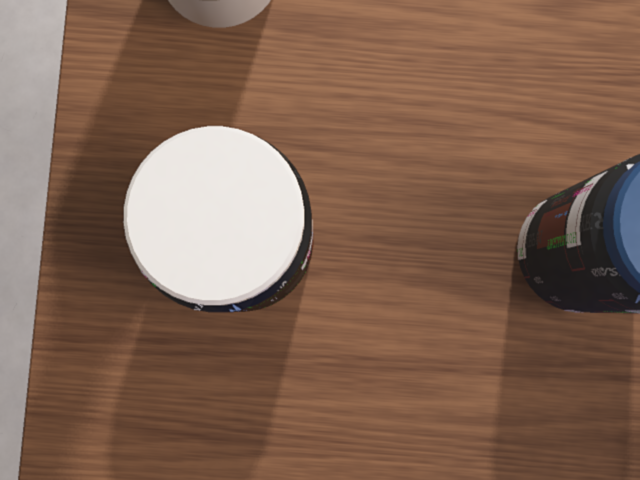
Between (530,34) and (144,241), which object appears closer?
(144,241)

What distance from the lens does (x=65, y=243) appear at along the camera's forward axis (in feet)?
1.467

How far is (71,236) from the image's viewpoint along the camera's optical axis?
0.448 m

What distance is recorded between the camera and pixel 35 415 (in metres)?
0.438

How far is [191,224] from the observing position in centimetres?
31.8

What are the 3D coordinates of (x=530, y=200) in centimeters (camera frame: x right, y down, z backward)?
(12.9, -2.4, -45.0)

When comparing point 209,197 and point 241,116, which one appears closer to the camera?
point 209,197

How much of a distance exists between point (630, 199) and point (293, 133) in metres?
0.214

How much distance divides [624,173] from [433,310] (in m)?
0.158

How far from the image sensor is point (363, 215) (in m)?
0.449

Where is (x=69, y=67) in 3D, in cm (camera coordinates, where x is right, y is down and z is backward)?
(-15.6, -10.7, -45.7)

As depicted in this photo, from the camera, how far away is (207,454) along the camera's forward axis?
436 millimetres

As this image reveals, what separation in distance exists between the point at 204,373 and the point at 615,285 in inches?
9.40

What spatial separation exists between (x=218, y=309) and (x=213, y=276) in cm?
2.3

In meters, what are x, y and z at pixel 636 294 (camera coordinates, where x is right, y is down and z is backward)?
(0.136, 0.023, -0.317)

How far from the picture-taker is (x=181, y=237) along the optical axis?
318 millimetres

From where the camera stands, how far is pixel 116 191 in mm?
450

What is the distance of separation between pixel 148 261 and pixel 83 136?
0.170 metres

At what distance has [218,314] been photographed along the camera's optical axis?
0.443 meters

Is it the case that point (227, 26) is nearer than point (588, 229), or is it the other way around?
point (588, 229)

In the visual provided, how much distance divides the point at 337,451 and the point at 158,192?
0.666 feet
